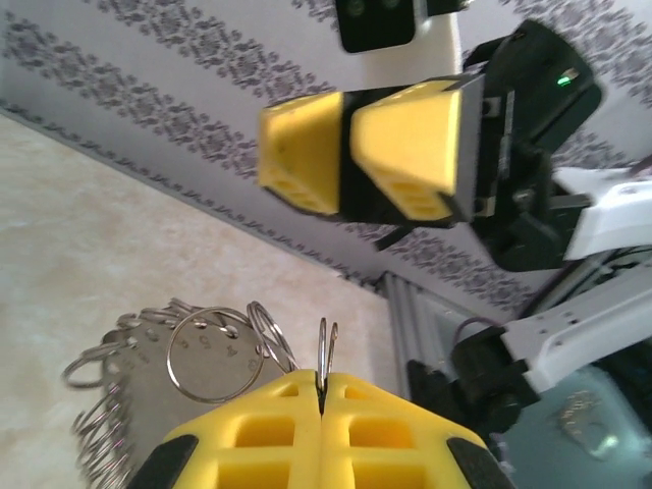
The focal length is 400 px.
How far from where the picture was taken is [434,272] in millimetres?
750

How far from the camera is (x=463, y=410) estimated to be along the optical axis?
0.44 m

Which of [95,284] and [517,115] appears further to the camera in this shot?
[95,284]

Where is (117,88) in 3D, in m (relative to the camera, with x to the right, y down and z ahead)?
(-0.311, -0.246, 0.612)

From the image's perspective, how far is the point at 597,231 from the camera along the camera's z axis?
288mm

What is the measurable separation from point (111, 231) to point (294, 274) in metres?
0.25

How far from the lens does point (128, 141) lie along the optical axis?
0.65m

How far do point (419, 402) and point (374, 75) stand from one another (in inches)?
16.52

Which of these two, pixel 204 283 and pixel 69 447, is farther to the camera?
pixel 204 283

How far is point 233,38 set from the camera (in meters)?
0.57

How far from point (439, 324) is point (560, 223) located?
1.484 feet

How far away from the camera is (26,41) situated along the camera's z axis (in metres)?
0.59

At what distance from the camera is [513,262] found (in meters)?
0.28

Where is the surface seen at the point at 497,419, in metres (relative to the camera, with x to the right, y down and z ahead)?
(0.185, 0.177, 0.411)

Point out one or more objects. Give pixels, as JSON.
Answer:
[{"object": "keyring", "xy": [171, 357]}]

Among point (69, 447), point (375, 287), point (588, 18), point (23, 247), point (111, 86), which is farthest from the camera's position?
point (375, 287)

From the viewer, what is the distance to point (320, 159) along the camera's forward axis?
0.17 meters

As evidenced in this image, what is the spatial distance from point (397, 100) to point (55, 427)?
336 millimetres
